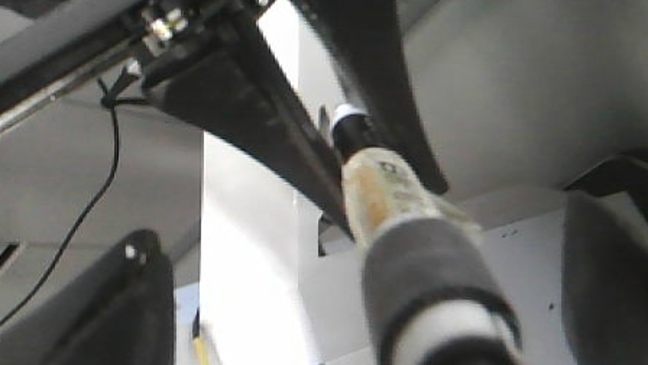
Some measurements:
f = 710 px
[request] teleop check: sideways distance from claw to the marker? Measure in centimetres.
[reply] 0.8 to the right
